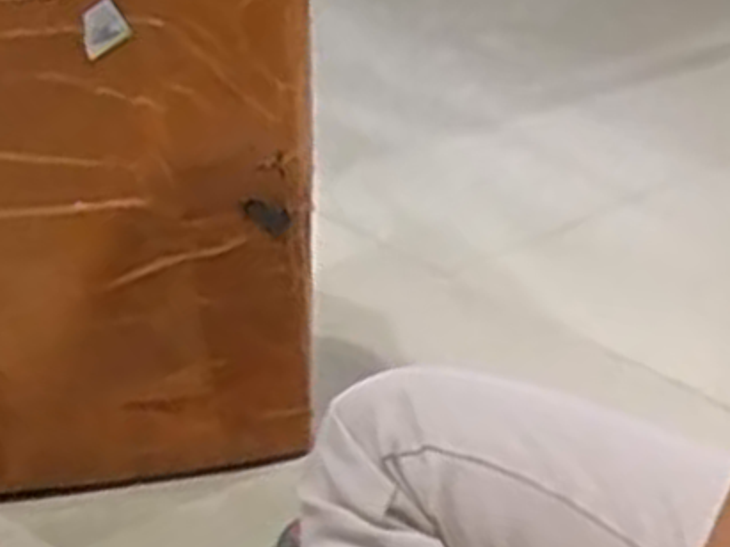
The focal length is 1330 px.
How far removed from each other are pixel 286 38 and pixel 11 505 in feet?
0.963

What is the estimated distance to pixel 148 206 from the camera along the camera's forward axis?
0.680 meters

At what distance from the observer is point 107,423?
0.718 metres

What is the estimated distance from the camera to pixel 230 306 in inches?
27.87

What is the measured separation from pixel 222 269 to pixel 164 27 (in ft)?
0.436

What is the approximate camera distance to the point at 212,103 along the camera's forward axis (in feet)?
2.196

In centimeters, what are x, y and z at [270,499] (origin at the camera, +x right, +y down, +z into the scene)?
(-5.1, 12.2, 71.4)

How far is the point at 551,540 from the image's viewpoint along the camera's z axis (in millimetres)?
496

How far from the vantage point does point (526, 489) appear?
50.8 cm

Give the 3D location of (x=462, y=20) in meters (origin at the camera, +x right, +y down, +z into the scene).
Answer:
(0.125, -0.331, 1.782)

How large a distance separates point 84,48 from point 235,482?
0.253 meters

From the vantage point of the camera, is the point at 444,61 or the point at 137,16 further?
the point at 444,61

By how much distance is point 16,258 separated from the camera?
0.676 meters

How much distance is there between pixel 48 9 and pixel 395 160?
47.35 inches

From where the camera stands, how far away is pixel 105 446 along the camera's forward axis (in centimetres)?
72.1

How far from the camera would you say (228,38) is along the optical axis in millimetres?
662

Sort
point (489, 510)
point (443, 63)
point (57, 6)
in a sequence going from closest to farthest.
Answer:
point (489, 510)
point (57, 6)
point (443, 63)

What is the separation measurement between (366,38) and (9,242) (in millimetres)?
1089

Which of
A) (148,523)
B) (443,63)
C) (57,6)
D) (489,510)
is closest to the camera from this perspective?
(489,510)

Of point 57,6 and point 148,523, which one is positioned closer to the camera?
point 57,6

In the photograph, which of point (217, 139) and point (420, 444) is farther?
point (217, 139)

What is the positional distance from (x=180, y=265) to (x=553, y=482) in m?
0.262

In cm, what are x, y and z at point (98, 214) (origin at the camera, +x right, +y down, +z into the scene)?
(-13.7, -3.1, 67.6)
